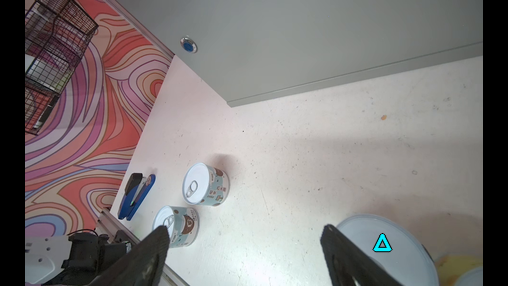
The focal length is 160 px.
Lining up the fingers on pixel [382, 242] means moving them 127 millimeters to the right and 55 millimeters down.
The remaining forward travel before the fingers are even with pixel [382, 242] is 29 millimeters.
